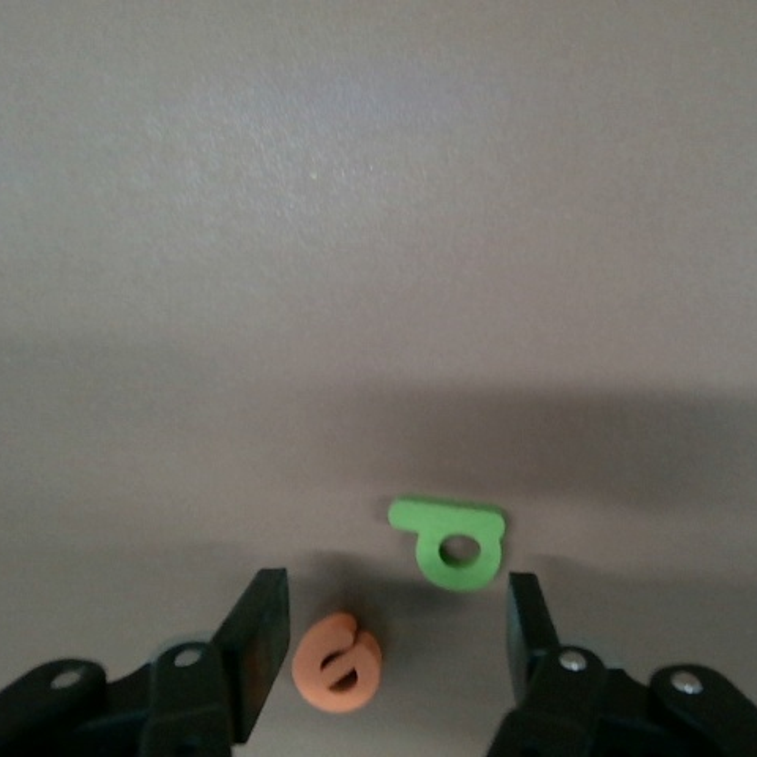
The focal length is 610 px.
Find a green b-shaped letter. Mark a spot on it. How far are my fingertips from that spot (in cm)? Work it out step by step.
Where the fingertips would meet: pixel (400, 603), depth: about 16.4 cm
Green b-shaped letter: pixel (434, 519), depth: about 16.9 cm
Forward = object depth - fingertip depth = 16.9 - 16.4 = 0.5 cm
Right of the fingertips: about 0.9 cm
Down from the fingertips: about -2.1 cm
Distance = sqrt(forward^2 + right^2 + down^2) = sqrt(0.5^2 + 0.9^2 + (-2.1)^2) = 2.3 cm
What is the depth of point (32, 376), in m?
0.18
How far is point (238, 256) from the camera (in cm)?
16.9
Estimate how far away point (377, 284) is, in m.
0.17
